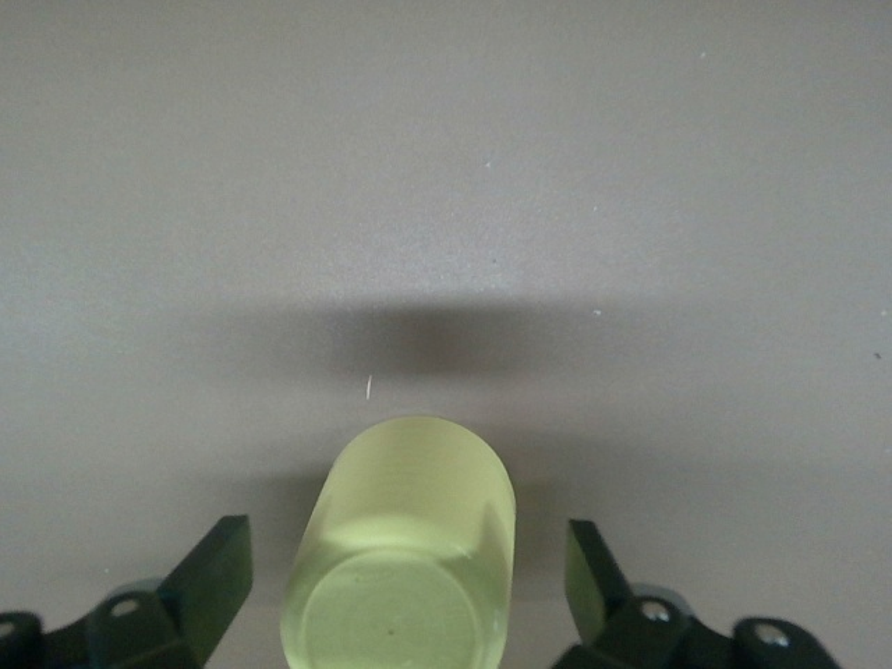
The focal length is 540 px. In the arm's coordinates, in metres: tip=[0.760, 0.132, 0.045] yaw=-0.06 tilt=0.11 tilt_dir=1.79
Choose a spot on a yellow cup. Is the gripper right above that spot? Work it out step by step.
Yellow cup: pixel (404, 552)
Going straight down, the gripper lands at: (413, 532)
Offset right in the picture ~ 0.002 m
Offset up in the picture ~ 0.008 m, ignoring height (the point only appears below the landing spot because of the viewpoint)
Picture right, in the arm's axes = (cos(yaw), sin(yaw)) = (cos(-0.06), sin(-0.06)) = (0.998, -0.060)
Picture up, in the arm's axes = (-sin(yaw), cos(yaw)) = (0.060, 0.998)
Move = offset right * picture right + offset up * picture up = 0.002 * (0.998, -0.060) + 0.008 * (0.060, 0.998) = (0.002, 0.008) m
Goal = tip + move = (0.760, 0.132) + (0.002, 0.008) = (0.762, 0.140) m
Length of the move = sqrt(0.002**2 + 0.008**2) = 0.008 m
Lined up (within 0.02 m)? 0.008 < 0.02, so yes
